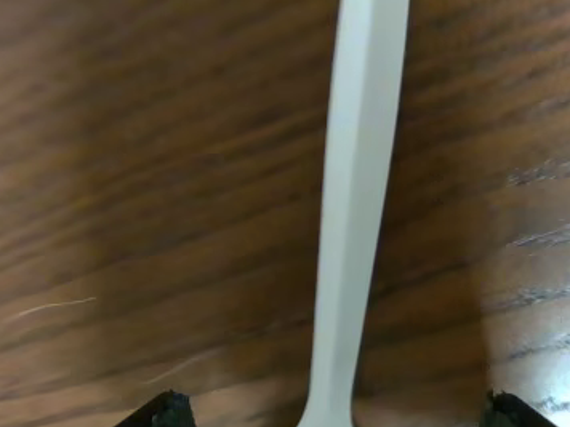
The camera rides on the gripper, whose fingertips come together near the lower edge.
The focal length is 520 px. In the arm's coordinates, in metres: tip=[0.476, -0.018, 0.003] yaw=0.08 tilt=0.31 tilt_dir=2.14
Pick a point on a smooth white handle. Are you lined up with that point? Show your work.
Smooth white handle: pixel (356, 159)
Where the gripper would land: (328, 409)
Error right in the picture ~ 0.005 m
Error up in the picture ~ 0.048 m
Picture right, in the arm's axes = (cos(yaw), sin(yaw)) = (cos(0.08), sin(0.08)) = (0.997, 0.080)
Picture up, in the arm's axes = (-sin(yaw), cos(yaw)) = (-0.080, 0.997)
Move = error right * picture right + error up * picture up = 0.005 * (0.997, 0.080) + 0.048 * (-0.080, 0.997) = (0.001, 0.048) m
Goal = tip + move = (0.476, -0.018) + (0.001, 0.048) = (0.477, 0.030) m
Length of the move = sqrt(0.001**2 + 0.048**2) = 0.048 m
Lined up (within 0.02 m)? 0.048 >= 0.02, so no
